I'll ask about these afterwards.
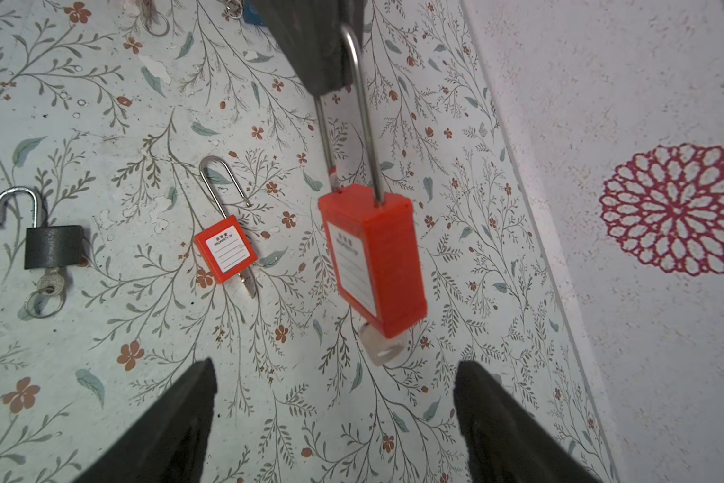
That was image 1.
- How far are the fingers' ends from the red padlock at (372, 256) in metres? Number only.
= 0.036
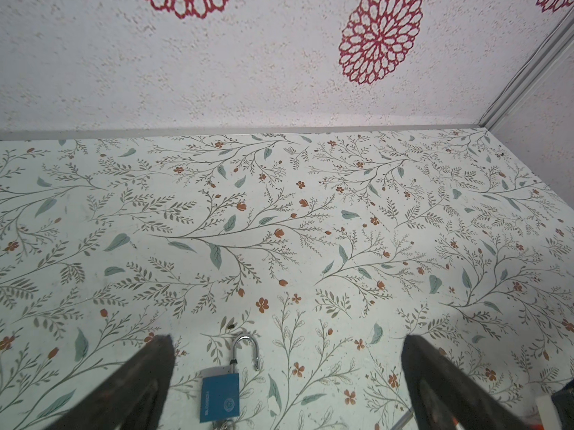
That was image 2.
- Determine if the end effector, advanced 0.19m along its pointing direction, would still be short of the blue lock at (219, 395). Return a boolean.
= False
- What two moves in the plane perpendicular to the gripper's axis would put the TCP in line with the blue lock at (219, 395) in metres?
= left by 0.065, down by 0.178
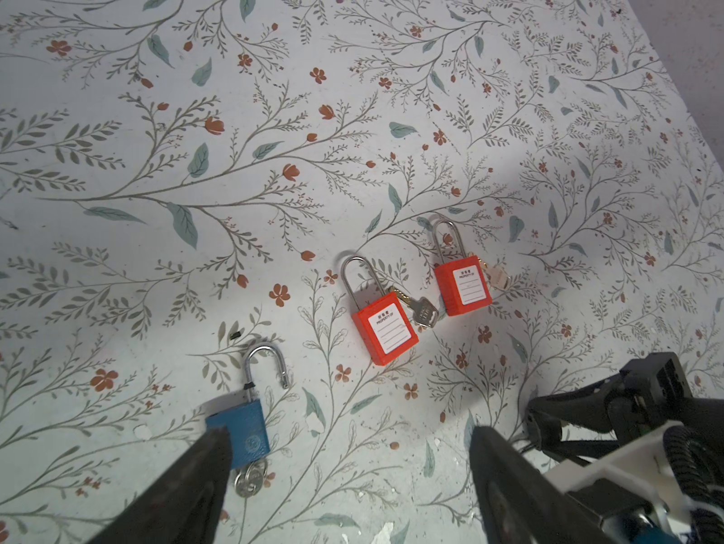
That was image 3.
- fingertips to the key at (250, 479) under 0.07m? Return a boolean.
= False
